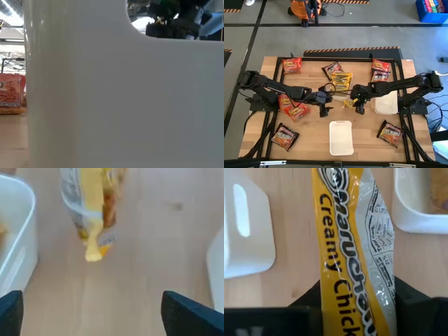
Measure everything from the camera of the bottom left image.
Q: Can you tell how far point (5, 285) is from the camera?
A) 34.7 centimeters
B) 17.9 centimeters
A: B
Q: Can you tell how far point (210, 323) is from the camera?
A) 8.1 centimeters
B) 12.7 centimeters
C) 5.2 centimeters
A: A
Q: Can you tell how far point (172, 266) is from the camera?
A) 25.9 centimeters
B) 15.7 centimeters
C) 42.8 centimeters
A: A
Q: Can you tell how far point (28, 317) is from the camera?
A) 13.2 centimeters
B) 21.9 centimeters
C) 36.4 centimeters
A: B
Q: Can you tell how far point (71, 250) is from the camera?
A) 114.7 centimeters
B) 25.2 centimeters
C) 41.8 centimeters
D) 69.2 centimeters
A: B
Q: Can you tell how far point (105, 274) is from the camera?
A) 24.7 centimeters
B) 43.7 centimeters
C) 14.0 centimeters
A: A
